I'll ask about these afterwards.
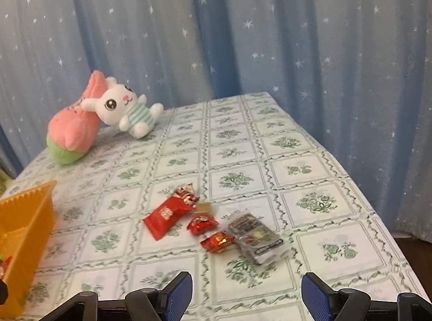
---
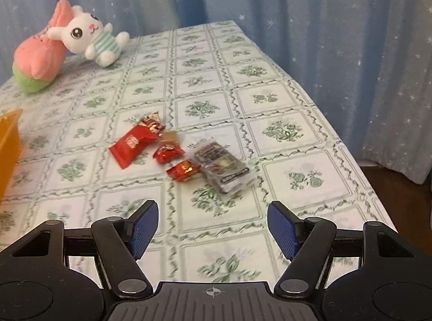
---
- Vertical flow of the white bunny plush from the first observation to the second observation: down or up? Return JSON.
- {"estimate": "up"}
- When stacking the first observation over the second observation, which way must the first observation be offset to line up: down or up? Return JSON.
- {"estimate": "up"}
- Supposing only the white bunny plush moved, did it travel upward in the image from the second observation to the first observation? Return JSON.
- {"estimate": "no"}
